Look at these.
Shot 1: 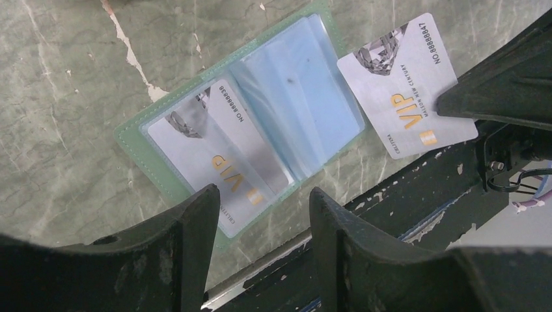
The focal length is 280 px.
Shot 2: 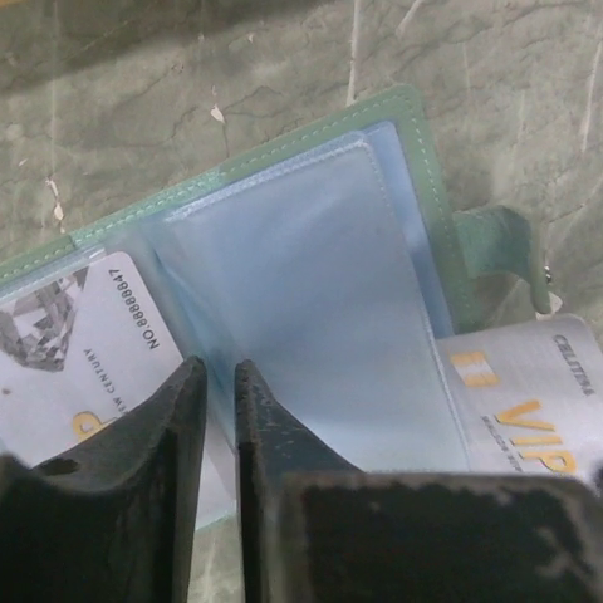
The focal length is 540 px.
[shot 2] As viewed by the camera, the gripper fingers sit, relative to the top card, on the right.
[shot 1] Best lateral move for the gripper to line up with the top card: right.
